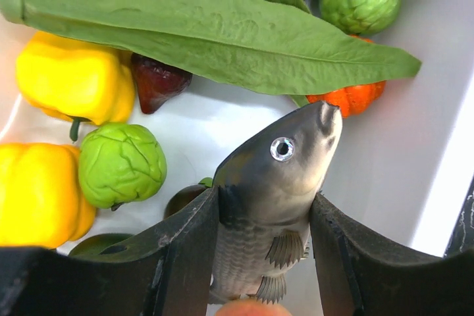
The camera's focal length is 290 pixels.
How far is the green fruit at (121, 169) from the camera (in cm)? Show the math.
Actual span ≈ 6.2 cm
Edges: (107, 123), (132, 201)
Apparent span = √((132 - 107)² + (201 - 123)²) = 82 px
Distance from the camera = focal length · actual span / apparent span = 290 · 6.2 / 82 = 21.9 cm
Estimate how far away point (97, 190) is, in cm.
20.3
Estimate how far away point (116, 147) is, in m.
0.208
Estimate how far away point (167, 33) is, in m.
0.192
